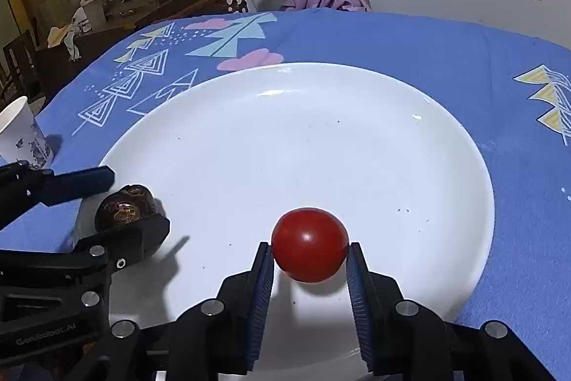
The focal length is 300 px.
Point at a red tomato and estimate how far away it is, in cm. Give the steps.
Position in the image: (309, 242)
Edge pixels: (271, 245), (348, 245)
Span in pixels = 348 - 271 = 77 px
Actual span ≈ 2.9 cm
Distance = focal length · actual span / span in pixels = 300 · 2.9 / 77 = 11.3 cm
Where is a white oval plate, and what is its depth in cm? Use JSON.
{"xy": [253, 145], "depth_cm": 22.8}
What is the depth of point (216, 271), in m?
0.157
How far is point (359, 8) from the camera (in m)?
0.680
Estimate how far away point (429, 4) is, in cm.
98.9
